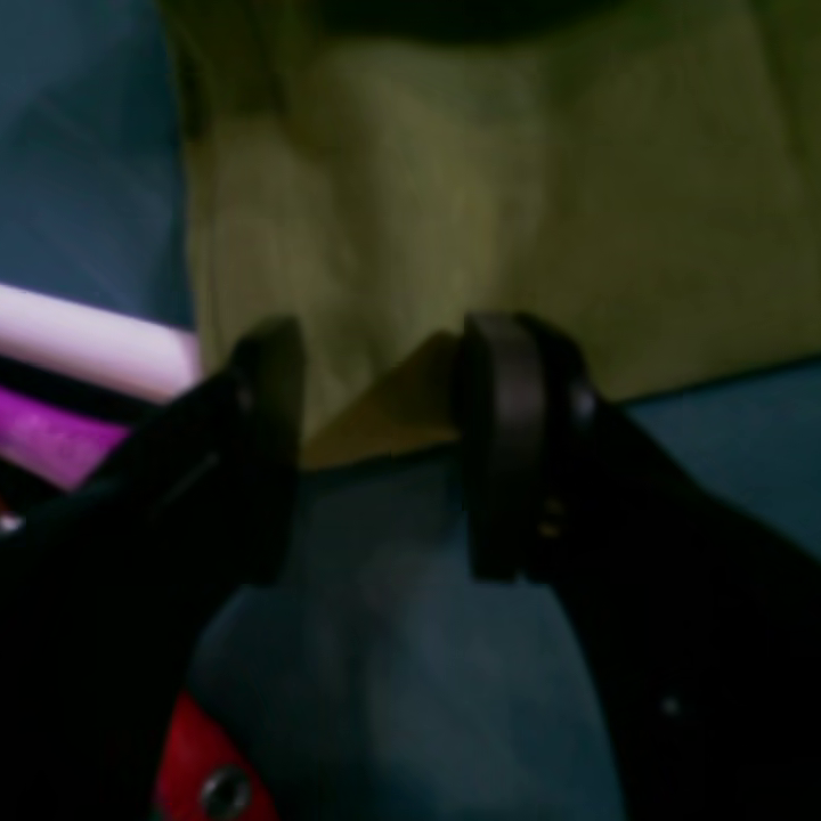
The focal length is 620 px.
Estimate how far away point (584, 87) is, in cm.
11.7
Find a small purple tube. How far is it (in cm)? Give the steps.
Pixel: (49, 440)
Edges: (0, 457), (21, 395)
Apparent span = √((21 − 0)² + (457 − 395)²) = 65 px
Physical span ≈ 1.5 cm
Distance = focal length × physical span ÷ apparent span = 620 × 1.5 ÷ 65 = 14.3 cm
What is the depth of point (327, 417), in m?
0.118
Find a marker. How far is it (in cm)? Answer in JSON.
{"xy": [130, 355], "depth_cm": 13.2}
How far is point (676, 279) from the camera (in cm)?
11.1
